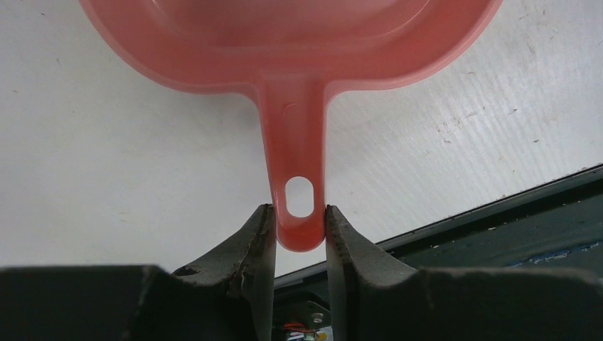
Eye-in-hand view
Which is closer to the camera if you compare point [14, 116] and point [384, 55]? That's point [384, 55].
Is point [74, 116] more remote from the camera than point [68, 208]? No.
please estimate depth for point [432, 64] That's 4.5 inches.
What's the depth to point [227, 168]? 7.7 inches, roughly.
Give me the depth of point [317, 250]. It's 10.3 inches away.
